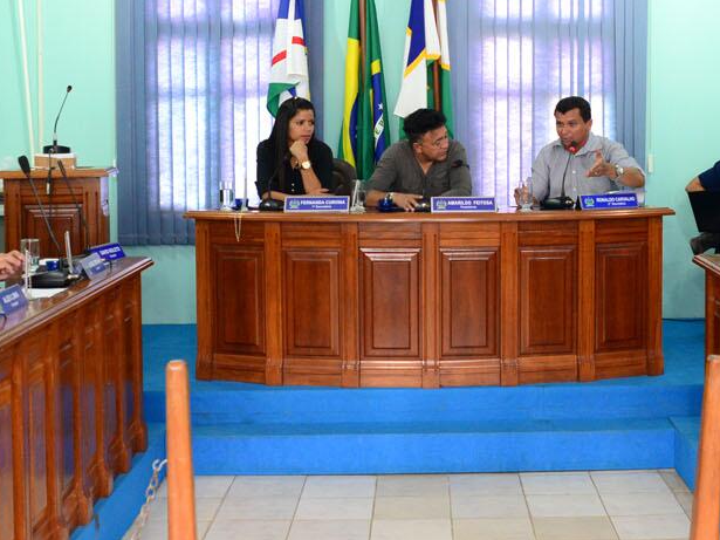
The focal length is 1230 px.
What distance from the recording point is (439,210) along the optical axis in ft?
19.5

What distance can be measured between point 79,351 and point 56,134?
13.2 feet

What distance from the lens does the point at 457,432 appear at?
5.53 m

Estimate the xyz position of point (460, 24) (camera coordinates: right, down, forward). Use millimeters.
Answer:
(660, -1605, 7946)

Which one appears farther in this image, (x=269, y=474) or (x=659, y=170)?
(x=659, y=170)

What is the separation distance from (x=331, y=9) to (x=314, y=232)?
2.58 metres

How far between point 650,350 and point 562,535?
1678mm

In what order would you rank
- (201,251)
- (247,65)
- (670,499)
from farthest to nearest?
(247,65), (201,251), (670,499)

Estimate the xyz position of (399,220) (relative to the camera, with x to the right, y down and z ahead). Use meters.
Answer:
(0.19, -0.23, 5.81)

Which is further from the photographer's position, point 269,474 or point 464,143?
point 464,143

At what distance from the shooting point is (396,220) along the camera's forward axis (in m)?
5.82

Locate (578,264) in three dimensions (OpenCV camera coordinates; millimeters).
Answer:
(1067, -29, 5907)

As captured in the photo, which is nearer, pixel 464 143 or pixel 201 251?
pixel 201 251

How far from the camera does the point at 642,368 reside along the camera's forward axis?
6065 mm

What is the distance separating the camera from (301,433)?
565 centimetres

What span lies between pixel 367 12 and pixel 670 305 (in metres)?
2.80

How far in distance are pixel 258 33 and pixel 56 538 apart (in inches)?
180

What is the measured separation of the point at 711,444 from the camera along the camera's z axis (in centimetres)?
261

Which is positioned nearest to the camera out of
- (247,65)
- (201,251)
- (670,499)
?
(670,499)

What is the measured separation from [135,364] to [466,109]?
3376 millimetres

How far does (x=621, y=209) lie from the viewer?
585 centimetres

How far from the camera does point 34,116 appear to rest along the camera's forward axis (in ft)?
26.8

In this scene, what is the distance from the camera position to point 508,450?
5521 mm
